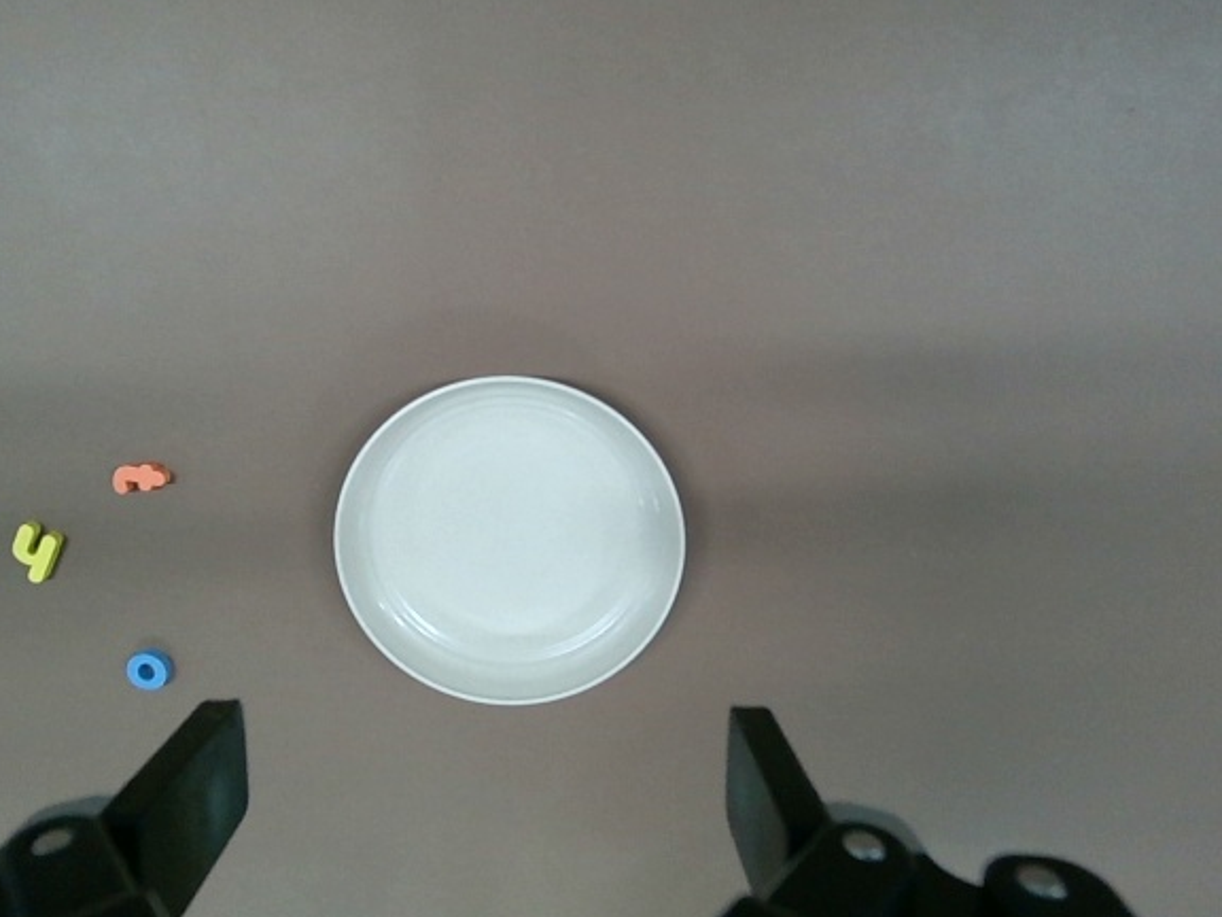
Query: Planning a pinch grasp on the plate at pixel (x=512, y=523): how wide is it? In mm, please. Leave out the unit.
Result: 199
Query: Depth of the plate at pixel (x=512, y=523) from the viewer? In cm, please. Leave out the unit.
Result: 48.3
